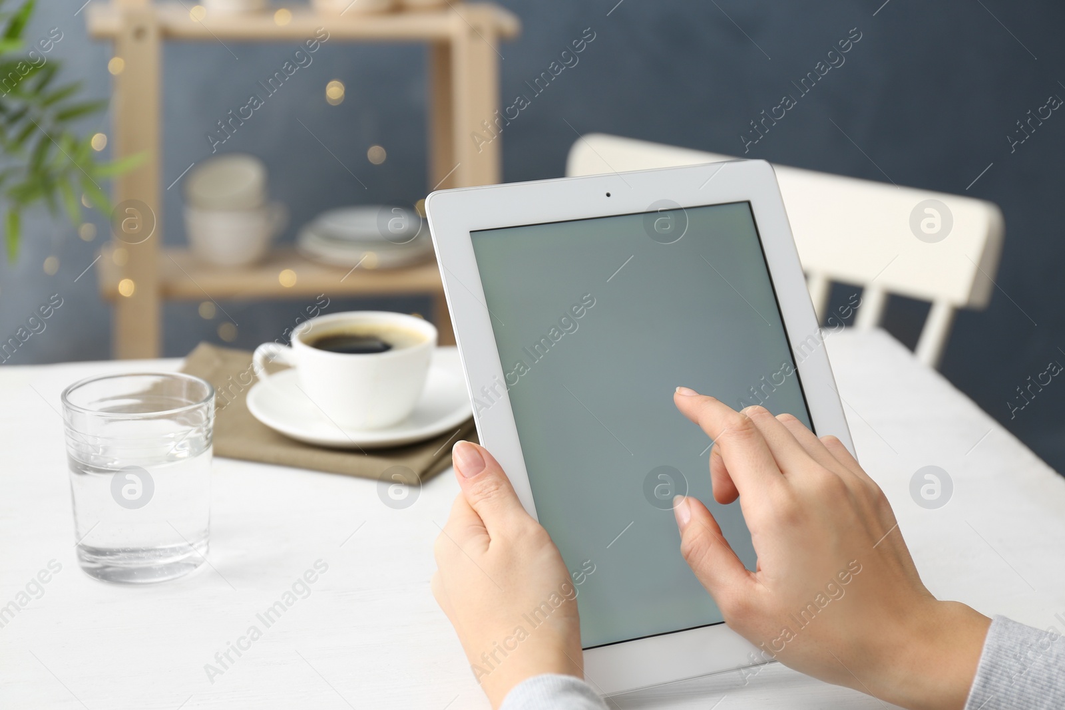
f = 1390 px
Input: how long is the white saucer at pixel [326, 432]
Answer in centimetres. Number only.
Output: 13.2
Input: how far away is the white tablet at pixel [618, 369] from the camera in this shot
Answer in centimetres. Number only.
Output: 68.5
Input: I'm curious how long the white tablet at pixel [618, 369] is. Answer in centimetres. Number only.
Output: 24.9
